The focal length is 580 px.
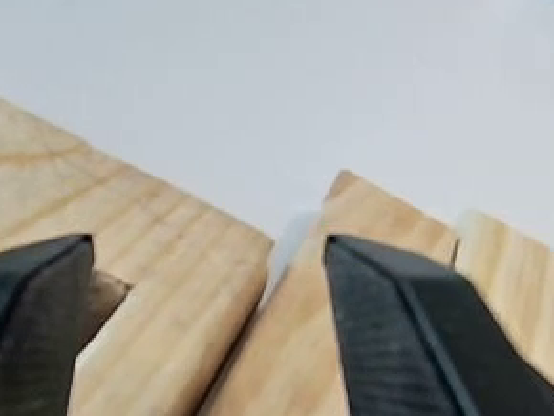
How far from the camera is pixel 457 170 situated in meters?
0.220

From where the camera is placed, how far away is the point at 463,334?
69mm

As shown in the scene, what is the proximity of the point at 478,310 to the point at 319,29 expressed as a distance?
0.748 feet

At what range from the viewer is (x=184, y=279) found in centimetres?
11.9

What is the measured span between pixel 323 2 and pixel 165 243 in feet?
0.714

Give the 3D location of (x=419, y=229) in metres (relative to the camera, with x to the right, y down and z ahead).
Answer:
(0.036, 0.006, 0.156)

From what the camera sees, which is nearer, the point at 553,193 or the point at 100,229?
the point at 100,229

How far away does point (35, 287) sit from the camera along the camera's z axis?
0.071 metres

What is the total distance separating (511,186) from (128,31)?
15.6cm

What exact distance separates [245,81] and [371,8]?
11.7cm

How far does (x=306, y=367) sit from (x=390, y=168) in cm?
11.1

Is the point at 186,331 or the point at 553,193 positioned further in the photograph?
the point at 553,193

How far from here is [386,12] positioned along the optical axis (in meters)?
0.314

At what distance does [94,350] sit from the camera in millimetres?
101

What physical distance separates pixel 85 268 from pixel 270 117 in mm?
133

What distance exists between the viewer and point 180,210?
0.133m

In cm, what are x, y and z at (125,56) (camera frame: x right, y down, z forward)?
(-5.8, -5.8, 21.8)

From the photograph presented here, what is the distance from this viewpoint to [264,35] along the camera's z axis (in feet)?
0.855

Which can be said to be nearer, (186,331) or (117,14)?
(186,331)

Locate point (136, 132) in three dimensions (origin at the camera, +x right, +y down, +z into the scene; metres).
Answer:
(-0.046, -0.025, 0.185)

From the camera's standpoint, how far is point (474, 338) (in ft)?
0.225
